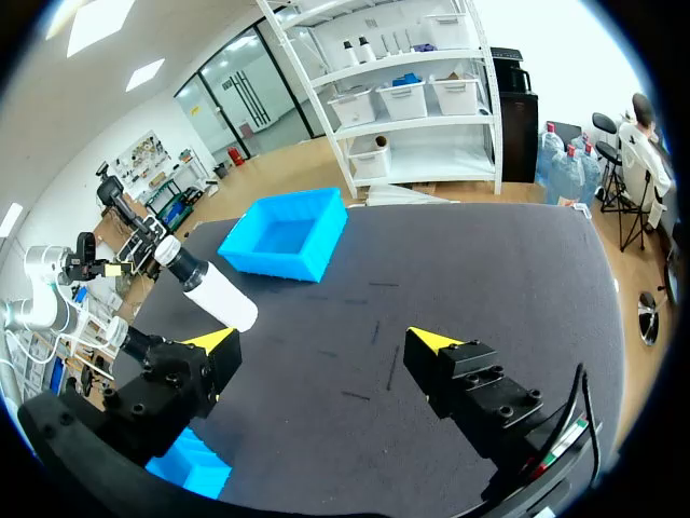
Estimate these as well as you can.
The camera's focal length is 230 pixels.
[request] Which is nearest the camera out of pixel (330, 317) and pixel (177, 189)?
[reply] pixel (330, 317)
[request] Range to pixel (273, 164), in centimeters?
[reply] 327 centimetres
[request] Between pixel (525, 277) and pixel (180, 126), what's closest to the camera?
[reply] pixel (525, 277)
[request] Give the depth of pixel (499, 332) relative to the camera. Use centimeters.
[reply] 21 centimetres
[request] Work out how far pixel (366, 141) is from the camera's viewpoint. Use centimeters.
[reply] 161 centimetres
[request] Please determine how far apart pixel (180, 126) and pixel (366, 141) are. Use centimeters.
[reply] 434 centimetres
